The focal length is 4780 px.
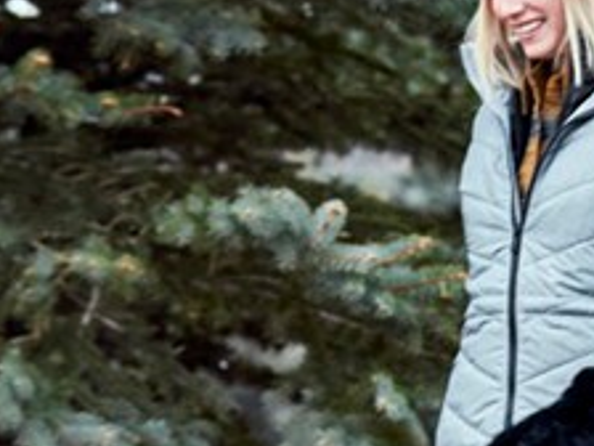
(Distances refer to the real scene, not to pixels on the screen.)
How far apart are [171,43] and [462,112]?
1.44 m

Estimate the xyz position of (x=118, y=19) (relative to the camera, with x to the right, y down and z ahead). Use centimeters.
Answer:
(-42, -48, 1132)

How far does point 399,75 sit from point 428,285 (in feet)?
5.55

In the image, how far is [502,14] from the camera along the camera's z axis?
7.69 m

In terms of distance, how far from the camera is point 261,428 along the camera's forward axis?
44.5 feet

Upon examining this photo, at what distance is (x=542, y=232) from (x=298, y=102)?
5.09 metres

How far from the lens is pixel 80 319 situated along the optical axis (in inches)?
439

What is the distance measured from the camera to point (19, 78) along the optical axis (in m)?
10.9

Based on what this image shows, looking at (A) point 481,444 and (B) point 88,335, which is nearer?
(A) point 481,444

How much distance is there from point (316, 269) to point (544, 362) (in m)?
3.36

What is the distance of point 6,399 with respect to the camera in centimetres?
1024

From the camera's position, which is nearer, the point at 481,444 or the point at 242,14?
the point at 481,444

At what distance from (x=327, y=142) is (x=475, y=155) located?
4.77 metres

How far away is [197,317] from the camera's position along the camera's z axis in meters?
12.1

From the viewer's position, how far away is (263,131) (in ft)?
41.0

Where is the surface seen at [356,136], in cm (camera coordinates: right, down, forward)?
(16, -23, 1256)

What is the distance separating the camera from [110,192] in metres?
11.6

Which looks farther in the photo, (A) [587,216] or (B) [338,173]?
(B) [338,173]

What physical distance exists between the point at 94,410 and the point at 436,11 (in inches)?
52.6

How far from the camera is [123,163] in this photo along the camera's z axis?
38.4ft

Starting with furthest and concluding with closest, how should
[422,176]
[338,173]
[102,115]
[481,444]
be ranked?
[422,176], [338,173], [102,115], [481,444]

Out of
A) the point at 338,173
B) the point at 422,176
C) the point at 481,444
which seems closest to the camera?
the point at 481,444

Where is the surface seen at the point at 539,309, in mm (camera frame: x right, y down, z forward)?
(375, 133, 7371)
